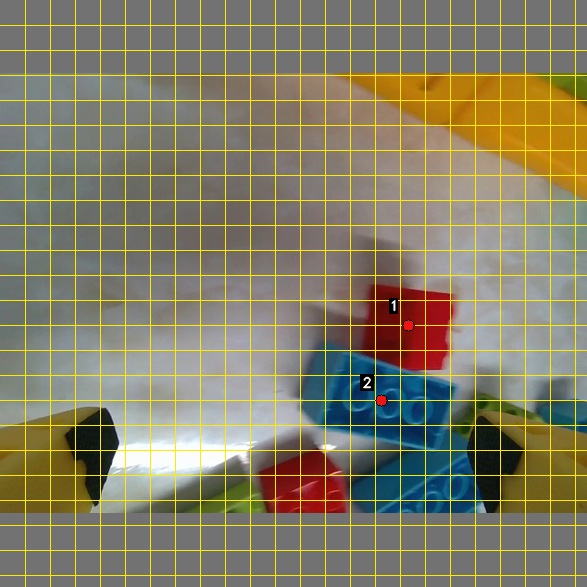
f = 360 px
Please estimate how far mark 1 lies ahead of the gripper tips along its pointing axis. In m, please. 0.05 m
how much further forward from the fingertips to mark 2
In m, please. 0.05 m
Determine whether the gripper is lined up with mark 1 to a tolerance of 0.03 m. no
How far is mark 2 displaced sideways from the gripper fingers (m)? right: 0.04 m
